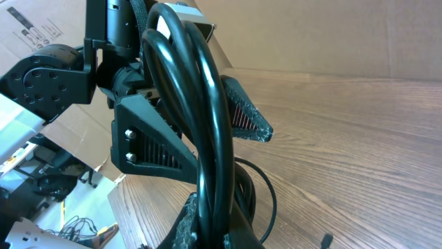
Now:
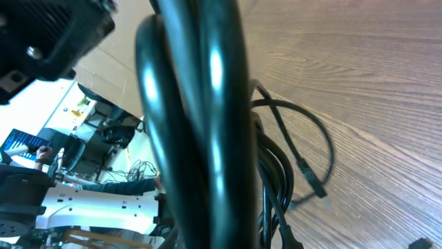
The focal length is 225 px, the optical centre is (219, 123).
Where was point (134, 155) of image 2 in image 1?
[71, 211]
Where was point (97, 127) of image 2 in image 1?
[30, 175]
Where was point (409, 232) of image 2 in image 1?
out of view
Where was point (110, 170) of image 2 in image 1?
hidden
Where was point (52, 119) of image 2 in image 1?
out of view
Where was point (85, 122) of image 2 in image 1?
[15, 168]
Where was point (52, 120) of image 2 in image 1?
out of view
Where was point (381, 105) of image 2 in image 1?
[321, 171]
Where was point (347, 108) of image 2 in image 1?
[295, 172]
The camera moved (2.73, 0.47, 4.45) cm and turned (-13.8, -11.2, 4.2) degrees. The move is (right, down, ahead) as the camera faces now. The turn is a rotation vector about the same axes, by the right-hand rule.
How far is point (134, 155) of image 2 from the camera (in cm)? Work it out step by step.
Same point in image 1: (71, 211)
Lens distortion: small
With the camera's turn undone = (71, 211) rotated by (13.8, 11.2, -4.2) degrees = (138, 155)
Shift in x = 138 - 134 = 4 px, too small to triangulate
Depth by eye ~ 325.7 cm
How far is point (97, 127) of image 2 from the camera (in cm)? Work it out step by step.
Same point in image 1: (30, 175)
Lens distortion: small
With the camera's turn undone = (30, 175) rotated by (13.8, 11.2, -4.2) degrees = (101, 127)
Shift in x = 101 - 97 = 4 px, too small to triangulate
Depth by eye ~ 357.3 cm
